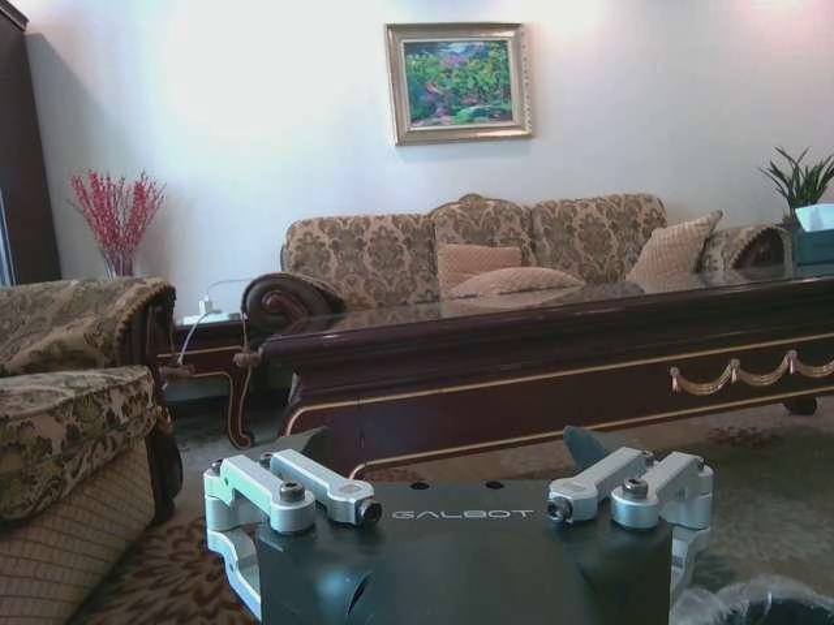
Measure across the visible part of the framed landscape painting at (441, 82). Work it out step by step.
Physical span ≈ 80.2 cm
Opposite edges: (390, 85), (528, 77)
Span in the image = sqrt((528 - 390)^2 + (85 - 77)^2) = 138 px
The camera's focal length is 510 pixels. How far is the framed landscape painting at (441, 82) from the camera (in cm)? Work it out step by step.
Depth = focal length * physical span / span in the image = 510 * 80.2 / 138 = 296.4 cm
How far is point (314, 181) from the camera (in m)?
2.809
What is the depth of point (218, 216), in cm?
273.6
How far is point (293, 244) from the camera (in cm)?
251.3
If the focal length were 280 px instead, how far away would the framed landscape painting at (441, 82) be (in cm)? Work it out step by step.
Depth = focal length * physical span / span in the image = 280 * 80.2 / 138 = 162.7 cm
